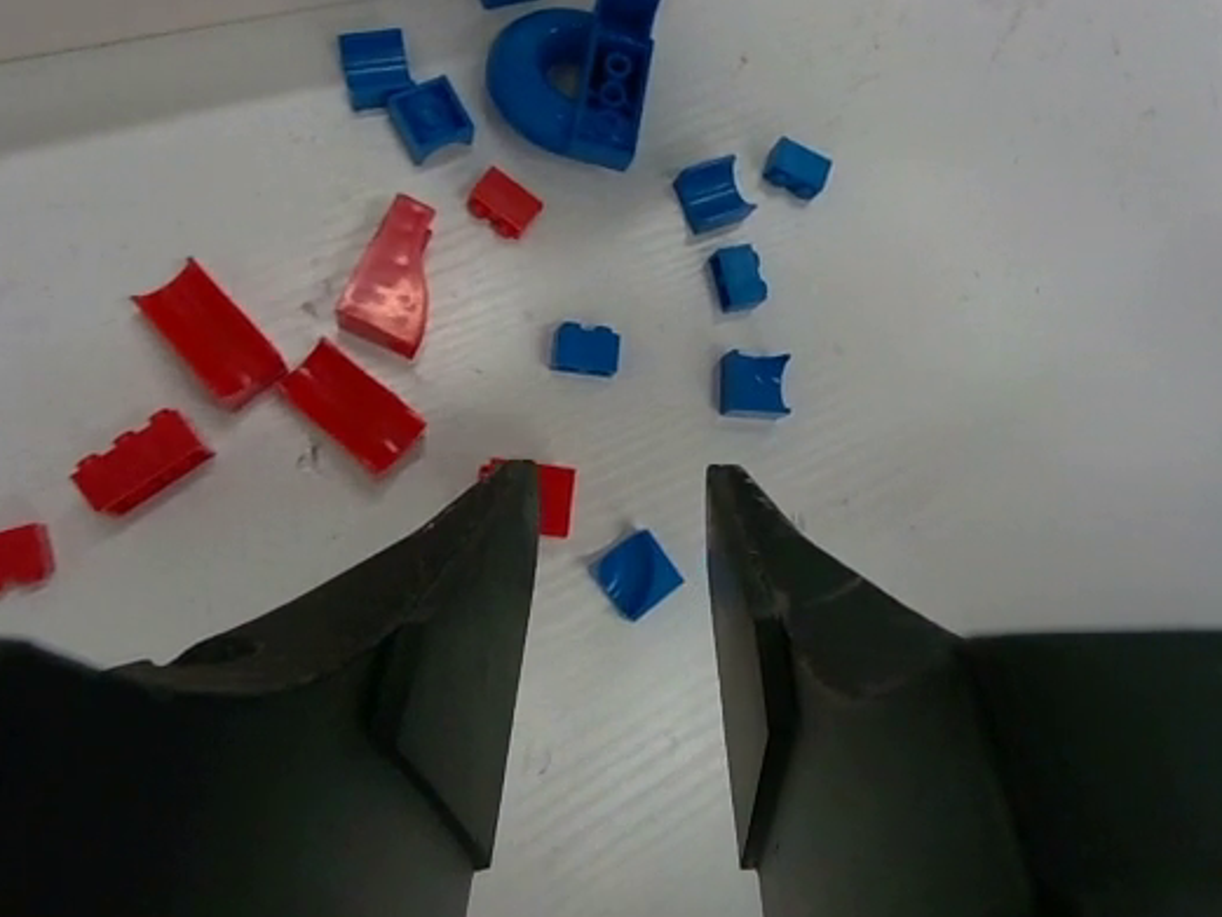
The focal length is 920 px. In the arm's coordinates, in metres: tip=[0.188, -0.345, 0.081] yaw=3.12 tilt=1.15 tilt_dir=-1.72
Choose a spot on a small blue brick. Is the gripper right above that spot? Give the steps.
Small blue brick: pixel (634, 571)
Going straight down, the gripper lands at: (566, 522)
Error right in the image ~ 0.017 m
Error up in the image ~ -0.012 m
Image right, in the arm's axes = (cos(yaw), sin(yaw)) = (cos(3.12), sin(3.12)) = (-1.000, 0.022)
Image up, in the arm's axes = (-sin(yaw), cos(yaw)) = (-0.022, -1.000)
Move = error right * image right + error up * image up = 0.017 * (-1.000, 0.022) + (-0.012) * (-0.022, -1.000) = (-0.017, 0.012) m
Target = tip + move = (0.188, -0.345) + (-0.017, 0.012) = (0.171, -0.333) m
Length of the move = sqrt((-0.017)**2 + 0.012**2) = 0.021 m
Lined up (within 0.02 m)? 0.021 >= 0.02, so no
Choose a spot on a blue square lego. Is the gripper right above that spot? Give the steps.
Blue square lego: pixel (432, 118)
Going straight down, the gripper lands at: (566, 522)
Error right in the image ~ -0.036 m
Error up in the image ~ 0.098 m
Image right, in the arm's axes = (cos(yaw), sin(yaw)) = (cos(3.12), sin(3.12)) = (-1.000, 0.022)
Image up, in the arm's axes = (-sin(yaw), cos(yaw)) = (-0.022, -1.000)
Move = error right * image right + error up * image up = -0.036 * (-1.000, 0.022) + 0.098 * (-0.022, -1.000) = (0.034, -0.099) m
Target = tip + move = (0.188, -0.345) + (0.034, -0.099) = (0.222, -0.444) m
Length of the move = sqrt(0.034**2 + (-0.099)**2) = 0.105 m
Lined up (within 0.02 m)? 0.105 >= 0.02, so no
